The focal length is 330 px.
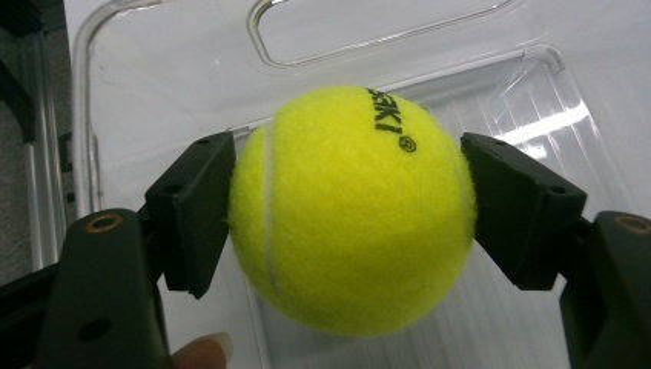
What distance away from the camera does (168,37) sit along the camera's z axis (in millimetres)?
160

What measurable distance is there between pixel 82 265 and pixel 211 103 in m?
0.102

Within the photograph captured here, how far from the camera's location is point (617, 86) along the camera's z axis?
132 millimetres

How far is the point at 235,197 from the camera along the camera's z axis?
91 millimetres

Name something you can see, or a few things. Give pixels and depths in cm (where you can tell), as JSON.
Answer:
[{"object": "yellow tennis ball", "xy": [353, 211], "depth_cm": 7.5}, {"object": "clear plastic tray", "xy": [154, 85]}]

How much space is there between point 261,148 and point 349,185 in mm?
27

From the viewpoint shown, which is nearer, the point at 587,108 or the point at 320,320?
the point at 320,320

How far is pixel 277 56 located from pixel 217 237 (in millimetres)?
94

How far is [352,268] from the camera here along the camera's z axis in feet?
0.251

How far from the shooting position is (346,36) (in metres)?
0.146

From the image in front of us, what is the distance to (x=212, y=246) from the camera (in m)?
0.088

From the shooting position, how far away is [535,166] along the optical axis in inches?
3.29

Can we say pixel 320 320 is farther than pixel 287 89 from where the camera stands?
No

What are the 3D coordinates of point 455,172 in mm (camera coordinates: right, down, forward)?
(34, -3, 88)

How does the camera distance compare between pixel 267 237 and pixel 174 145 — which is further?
pixel 174 145

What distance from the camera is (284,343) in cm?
12.2

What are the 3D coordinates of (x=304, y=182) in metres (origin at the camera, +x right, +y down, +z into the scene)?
(-0.005, -0.001, 0.078)

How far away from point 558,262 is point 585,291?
0.010 m
